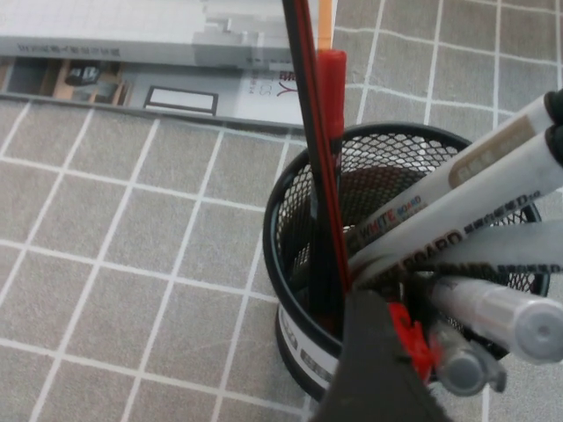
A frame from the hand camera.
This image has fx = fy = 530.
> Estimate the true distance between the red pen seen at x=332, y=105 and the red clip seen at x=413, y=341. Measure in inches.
3.0
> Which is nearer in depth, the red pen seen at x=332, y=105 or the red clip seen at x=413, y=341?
red clip
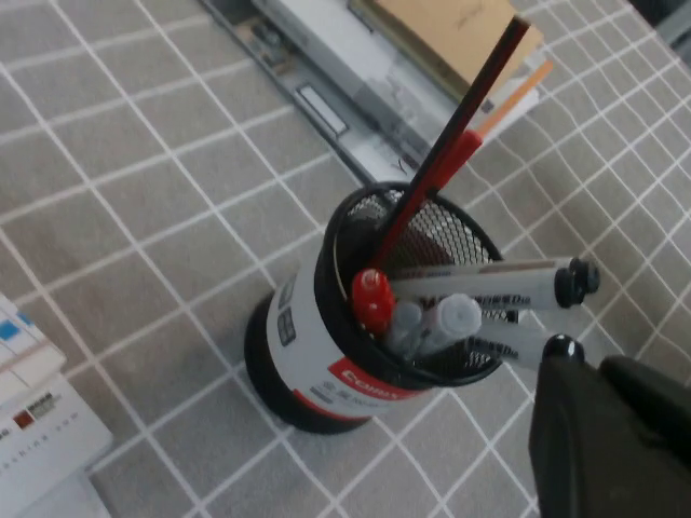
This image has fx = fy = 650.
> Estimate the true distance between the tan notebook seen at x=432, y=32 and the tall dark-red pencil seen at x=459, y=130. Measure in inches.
9.4
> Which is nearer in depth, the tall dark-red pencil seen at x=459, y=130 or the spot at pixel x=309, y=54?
tall dark-red pencil seen at x=459, y=130
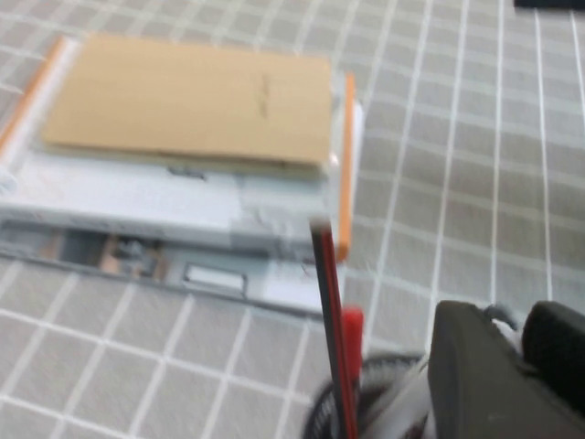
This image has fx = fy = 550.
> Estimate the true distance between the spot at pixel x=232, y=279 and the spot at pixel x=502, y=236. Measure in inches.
7.9
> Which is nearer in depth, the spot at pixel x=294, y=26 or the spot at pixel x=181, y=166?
spot at pixel x=181, y=166
